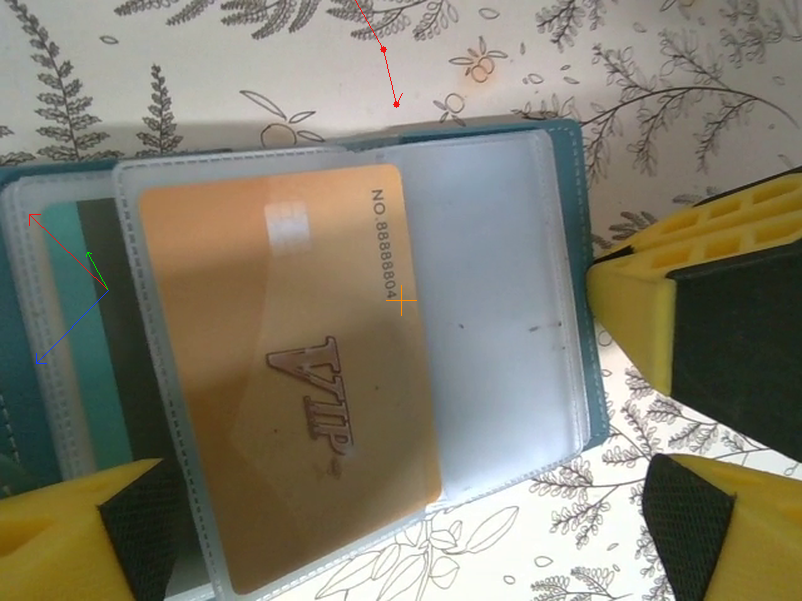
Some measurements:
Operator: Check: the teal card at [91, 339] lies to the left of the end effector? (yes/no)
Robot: yes
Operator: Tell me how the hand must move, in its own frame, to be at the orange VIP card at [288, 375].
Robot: left by 2.6 cm; up by 1.3 cm; forward by 1.5 cm
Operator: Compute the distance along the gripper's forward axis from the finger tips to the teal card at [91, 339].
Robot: ~1.2 cm
